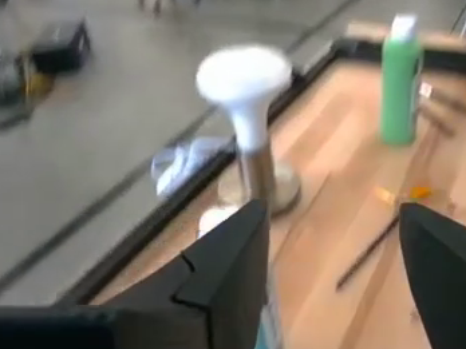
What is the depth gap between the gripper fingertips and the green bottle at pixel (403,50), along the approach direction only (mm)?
392
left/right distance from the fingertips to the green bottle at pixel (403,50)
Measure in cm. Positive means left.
-10.8
